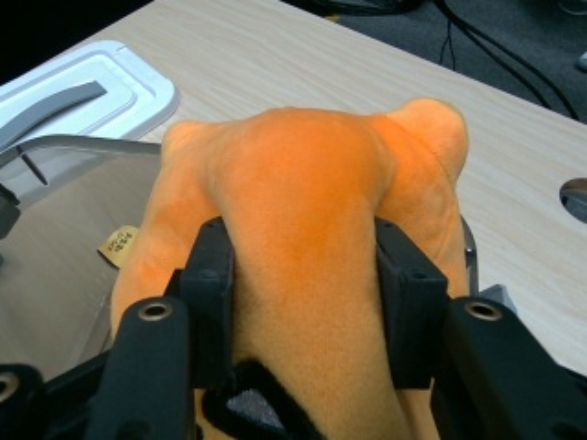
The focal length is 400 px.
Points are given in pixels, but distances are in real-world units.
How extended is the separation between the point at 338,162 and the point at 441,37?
1694mm

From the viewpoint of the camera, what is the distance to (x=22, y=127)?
372 mm

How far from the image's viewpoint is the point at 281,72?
435 mm

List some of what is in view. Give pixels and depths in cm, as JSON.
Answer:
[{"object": "orange plush toy", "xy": [305, 156], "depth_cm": 9.0}]

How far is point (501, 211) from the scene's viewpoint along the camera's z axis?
33.2 cm

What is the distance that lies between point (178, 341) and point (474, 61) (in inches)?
65.14

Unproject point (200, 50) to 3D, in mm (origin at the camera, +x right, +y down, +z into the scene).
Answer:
(-109, -200, 460)

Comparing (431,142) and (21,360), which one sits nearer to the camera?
(431,142)

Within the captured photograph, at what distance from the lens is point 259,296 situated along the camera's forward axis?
0.08 m

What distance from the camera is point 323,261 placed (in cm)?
8.1

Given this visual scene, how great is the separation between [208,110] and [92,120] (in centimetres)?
11.7

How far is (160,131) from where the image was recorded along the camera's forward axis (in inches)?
15.34

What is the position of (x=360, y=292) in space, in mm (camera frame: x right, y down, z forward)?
(13, 14, 80)

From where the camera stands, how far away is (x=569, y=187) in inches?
13.96

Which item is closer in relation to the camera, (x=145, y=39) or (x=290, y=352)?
(x=290, y=352)

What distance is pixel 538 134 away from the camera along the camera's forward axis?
0.38 meters

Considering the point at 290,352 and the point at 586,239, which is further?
the point at 586,239

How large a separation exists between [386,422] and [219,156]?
69 millimetres
